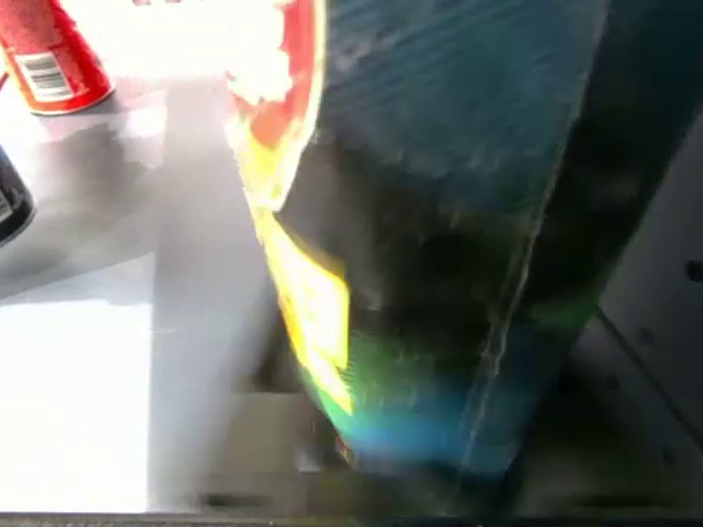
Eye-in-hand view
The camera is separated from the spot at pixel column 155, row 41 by 0.492 m.
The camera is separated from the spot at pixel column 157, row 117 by 0.390 m.
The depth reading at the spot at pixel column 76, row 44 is 0.354 m.
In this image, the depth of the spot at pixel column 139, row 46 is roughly 0.487 m.
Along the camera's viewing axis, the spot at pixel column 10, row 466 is 0.197 m out.
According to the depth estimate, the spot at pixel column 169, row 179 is 0.335 m from the camera.
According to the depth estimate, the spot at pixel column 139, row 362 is 0.230 m from the camera.
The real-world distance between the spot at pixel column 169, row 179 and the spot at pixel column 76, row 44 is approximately 0.128 m.
